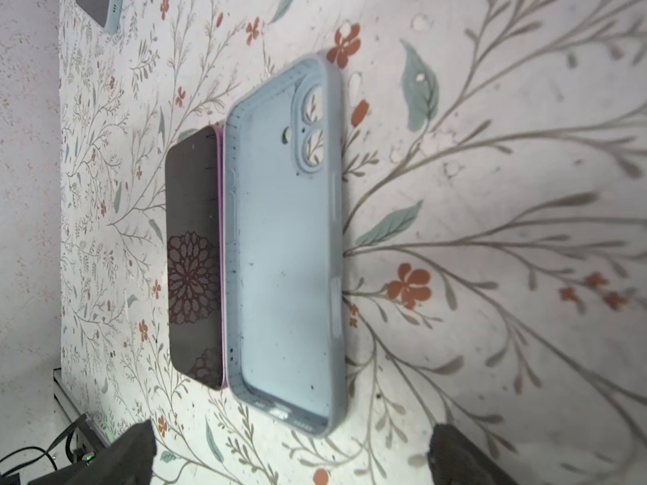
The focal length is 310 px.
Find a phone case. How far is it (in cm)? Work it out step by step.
Location: (283, 203)
Edge pixels: (280, 73), (286, 422)
Span in pixels = √((286 − 280)² + (422 − 73)²) = 349 px
Real span ≈ 15.8 cm
Depth = focal length × real span ÷ span in pixels = 310 × 15.8 ÷ 349 = 14.0 cm
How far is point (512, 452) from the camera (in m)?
0.089
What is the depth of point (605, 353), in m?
0.076
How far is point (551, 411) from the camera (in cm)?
8.3
